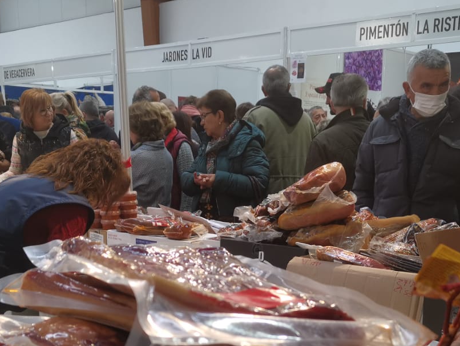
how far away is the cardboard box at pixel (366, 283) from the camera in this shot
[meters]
about 1.813m

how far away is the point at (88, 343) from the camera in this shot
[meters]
about 1.083m

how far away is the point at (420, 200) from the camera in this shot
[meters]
about 2.907m

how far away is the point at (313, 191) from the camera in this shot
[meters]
about 2.255m

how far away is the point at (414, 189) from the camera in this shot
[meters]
about 2.928m

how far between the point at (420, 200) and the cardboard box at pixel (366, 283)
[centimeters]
about 118.0cm

